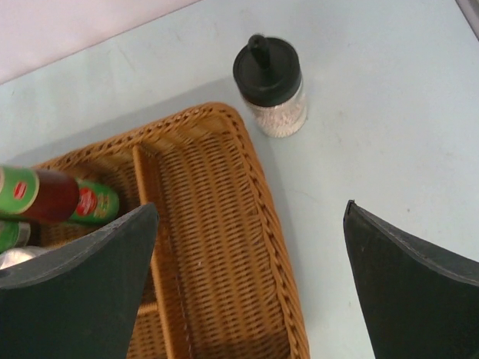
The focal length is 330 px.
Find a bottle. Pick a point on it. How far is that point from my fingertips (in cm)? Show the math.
Where the fingertips would meet: at (249, 212), depth ≈ 14.9 cm
Bottle: at (40, 194), depth ≈ 29.3 cm
Ahead = object depth - fingertip depth = 29.3 - 14.9 = 14.4 cm
Right of the fingertips ≈ -18.8 cm
Down from the fingertips ≈ 0.1 cm
Distance = √(ahead² + right² + down²) = √(14.4² + (-18.8)² + 0.1²) = 23.7 cm
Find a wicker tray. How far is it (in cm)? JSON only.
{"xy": [219, 309], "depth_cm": 35.8}
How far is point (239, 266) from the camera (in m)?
0.366
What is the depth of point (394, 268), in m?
0.098
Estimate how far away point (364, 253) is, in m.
0.123
